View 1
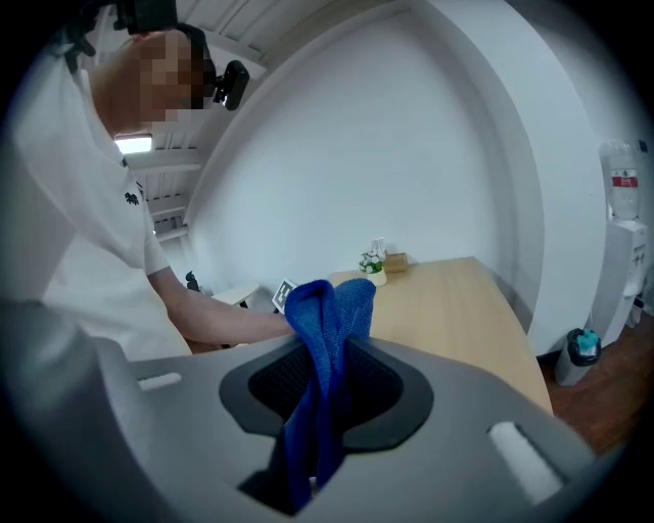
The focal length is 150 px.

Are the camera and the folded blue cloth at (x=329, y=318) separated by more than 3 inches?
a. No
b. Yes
b
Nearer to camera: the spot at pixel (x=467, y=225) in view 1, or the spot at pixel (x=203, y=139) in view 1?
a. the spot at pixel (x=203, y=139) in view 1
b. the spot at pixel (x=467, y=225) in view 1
b
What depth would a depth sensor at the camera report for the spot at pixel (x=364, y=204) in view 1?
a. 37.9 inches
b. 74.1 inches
a
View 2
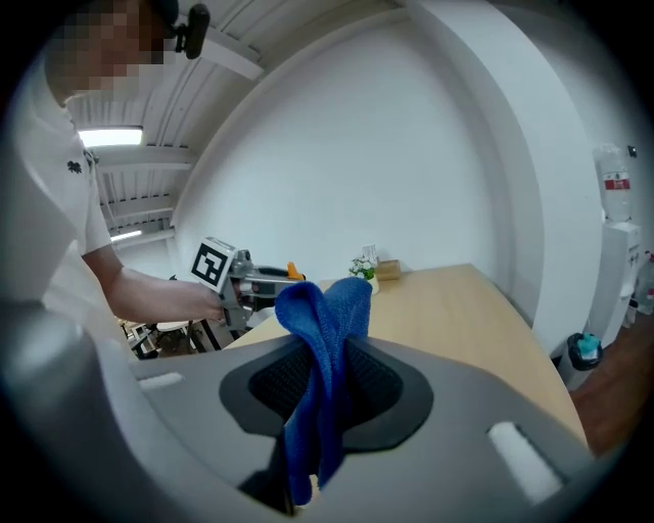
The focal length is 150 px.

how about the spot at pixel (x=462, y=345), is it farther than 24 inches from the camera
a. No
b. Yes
a
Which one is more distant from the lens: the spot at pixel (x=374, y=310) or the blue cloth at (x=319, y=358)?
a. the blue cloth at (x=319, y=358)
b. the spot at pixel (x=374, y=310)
b
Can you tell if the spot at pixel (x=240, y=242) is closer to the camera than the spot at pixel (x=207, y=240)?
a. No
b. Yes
a
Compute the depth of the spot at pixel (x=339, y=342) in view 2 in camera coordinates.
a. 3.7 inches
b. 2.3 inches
a
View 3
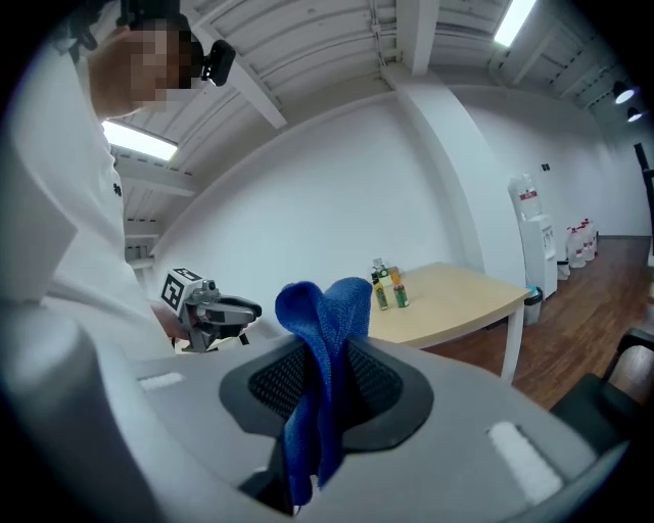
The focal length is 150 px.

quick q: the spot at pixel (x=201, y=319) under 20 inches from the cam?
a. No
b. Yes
b
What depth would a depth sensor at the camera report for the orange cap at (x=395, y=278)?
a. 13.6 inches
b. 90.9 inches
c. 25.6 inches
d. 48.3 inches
d
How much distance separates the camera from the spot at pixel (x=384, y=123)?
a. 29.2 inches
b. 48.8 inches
b
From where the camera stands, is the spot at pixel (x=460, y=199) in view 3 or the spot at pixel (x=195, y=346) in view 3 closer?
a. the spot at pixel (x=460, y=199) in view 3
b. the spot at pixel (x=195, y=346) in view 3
b
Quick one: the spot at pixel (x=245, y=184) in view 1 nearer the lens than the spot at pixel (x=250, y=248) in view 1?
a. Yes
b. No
a
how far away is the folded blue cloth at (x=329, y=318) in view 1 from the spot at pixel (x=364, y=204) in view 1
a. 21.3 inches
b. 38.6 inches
b
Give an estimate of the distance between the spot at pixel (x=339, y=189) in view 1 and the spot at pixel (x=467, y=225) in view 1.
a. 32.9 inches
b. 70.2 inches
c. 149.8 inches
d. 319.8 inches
a
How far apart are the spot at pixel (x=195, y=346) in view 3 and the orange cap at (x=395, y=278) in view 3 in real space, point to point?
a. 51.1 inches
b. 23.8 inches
a
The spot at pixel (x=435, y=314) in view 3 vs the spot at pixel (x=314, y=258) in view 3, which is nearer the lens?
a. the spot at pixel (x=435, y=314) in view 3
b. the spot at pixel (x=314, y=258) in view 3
a
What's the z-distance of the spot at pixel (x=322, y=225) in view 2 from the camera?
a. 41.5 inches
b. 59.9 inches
a
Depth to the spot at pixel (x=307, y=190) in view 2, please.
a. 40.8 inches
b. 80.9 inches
a
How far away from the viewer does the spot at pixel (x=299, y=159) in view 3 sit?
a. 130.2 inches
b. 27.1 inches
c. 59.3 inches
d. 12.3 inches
c
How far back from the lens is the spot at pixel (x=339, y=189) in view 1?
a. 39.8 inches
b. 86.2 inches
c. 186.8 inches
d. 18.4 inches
a
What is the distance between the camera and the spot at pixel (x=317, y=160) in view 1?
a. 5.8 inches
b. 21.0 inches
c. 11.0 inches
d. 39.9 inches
d
